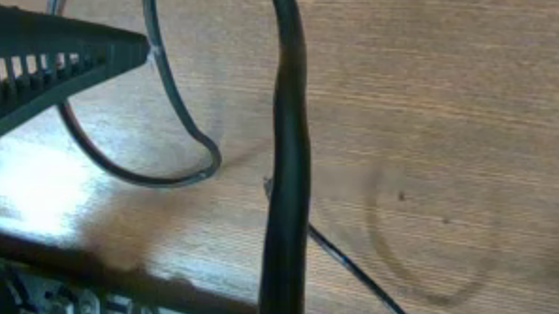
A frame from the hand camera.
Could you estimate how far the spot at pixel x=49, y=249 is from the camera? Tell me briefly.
The range from the camera to the spot at pixel x=49, y=249 is 19.5 in.
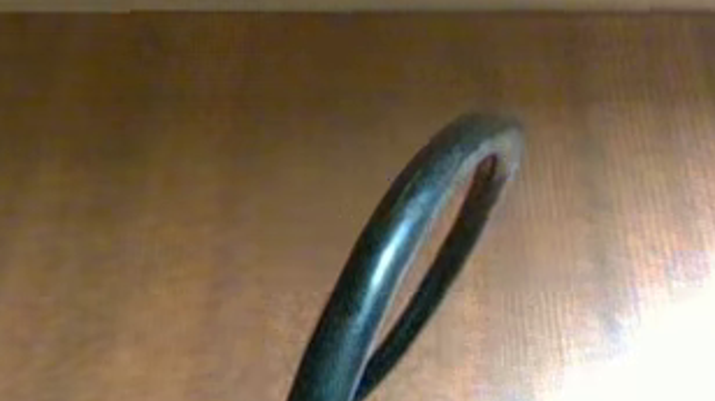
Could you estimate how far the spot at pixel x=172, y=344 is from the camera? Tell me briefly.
The range from the camera to the spot at pixel x=172, y=344 is 10.1 in.
